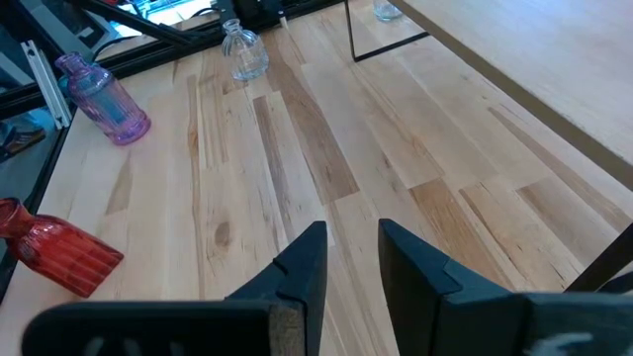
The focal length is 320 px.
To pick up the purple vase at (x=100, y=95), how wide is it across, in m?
0.060m
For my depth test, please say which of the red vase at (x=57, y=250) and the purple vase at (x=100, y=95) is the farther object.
the purple vase
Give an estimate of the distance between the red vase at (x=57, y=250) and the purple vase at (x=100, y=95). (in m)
0.232m
